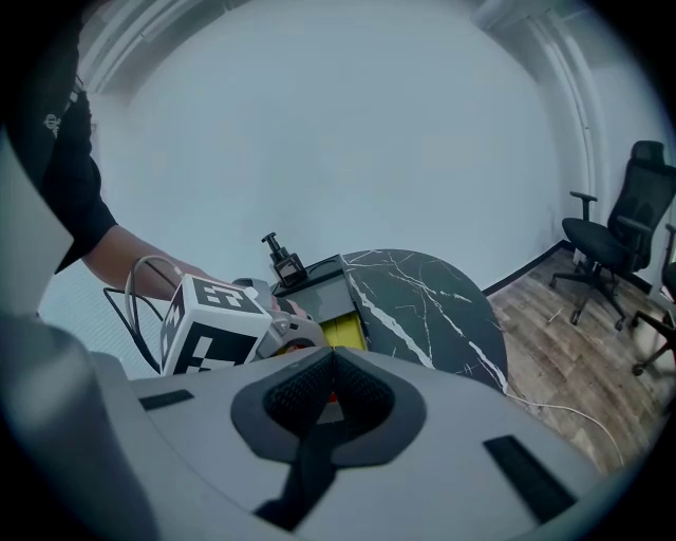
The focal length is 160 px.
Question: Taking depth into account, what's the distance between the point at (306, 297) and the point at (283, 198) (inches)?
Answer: I get 22.0 inches.

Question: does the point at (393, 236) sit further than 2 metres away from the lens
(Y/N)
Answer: N

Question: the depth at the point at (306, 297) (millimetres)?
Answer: I'd estimate 345 millimetres.

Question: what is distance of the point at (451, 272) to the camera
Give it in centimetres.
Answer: Maybe 31.2 centimetres.

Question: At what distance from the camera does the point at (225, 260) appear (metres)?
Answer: 0.815 metres.

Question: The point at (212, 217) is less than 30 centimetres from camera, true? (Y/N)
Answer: N

